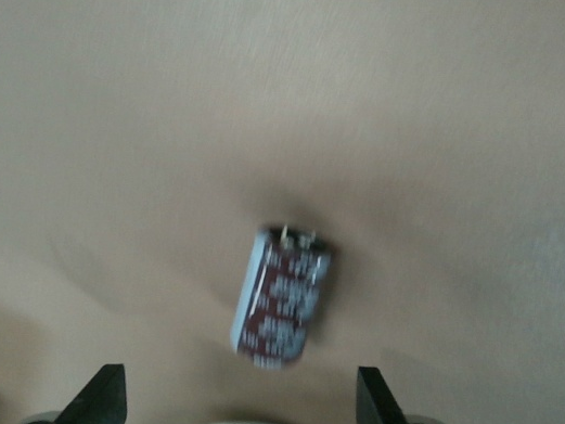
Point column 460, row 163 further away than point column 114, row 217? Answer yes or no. no
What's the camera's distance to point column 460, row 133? 150 millimeters
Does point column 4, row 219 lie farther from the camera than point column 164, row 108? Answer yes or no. yes
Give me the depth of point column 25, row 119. 178 millimeters
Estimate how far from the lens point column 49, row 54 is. 170 millimeters
